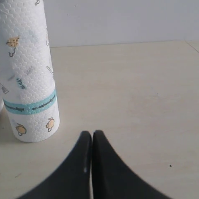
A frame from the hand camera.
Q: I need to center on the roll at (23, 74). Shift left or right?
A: left
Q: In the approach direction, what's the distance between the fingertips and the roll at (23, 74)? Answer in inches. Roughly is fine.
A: approximately 6 in
